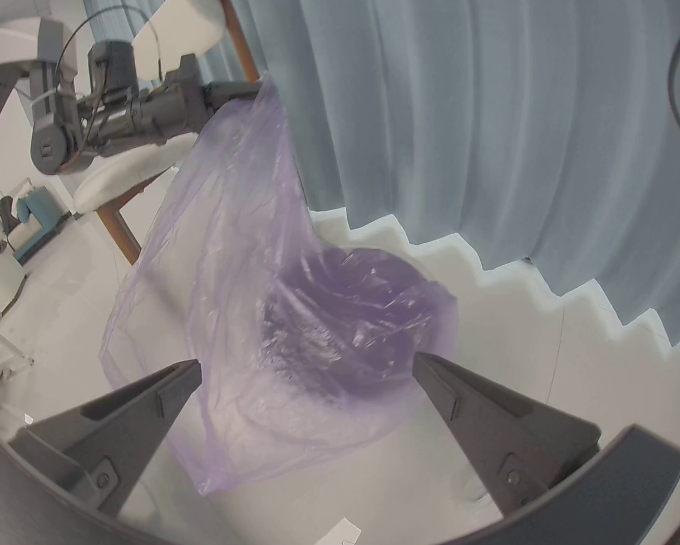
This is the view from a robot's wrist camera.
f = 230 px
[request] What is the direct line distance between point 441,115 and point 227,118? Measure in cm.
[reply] 39.0 centimeters
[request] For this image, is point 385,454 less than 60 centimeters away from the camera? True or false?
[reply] true
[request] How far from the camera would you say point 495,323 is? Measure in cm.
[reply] 49.7 centimeters
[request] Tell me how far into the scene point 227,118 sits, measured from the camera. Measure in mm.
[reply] 186 millimeters
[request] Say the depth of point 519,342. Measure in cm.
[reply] 45.5 centimeters
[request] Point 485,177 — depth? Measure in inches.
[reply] 17.1 inches
